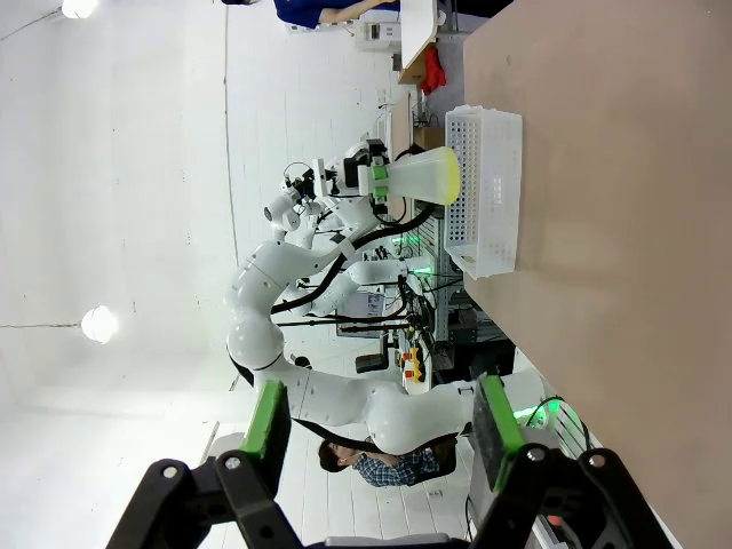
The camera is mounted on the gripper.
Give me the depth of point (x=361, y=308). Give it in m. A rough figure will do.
2.71 metres
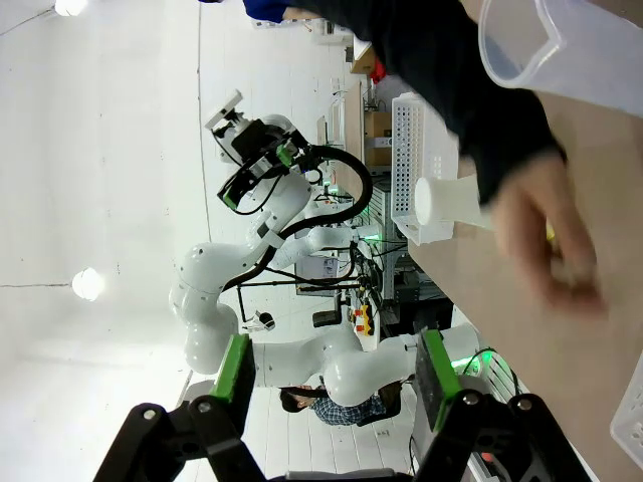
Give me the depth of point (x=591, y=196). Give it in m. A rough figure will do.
0.31 metres
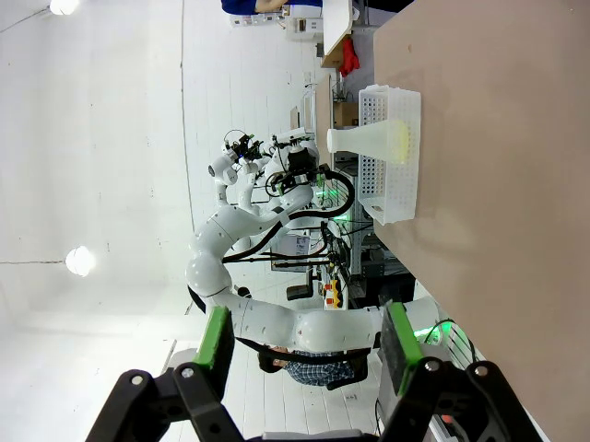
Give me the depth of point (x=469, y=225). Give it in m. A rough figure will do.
0.48 metres
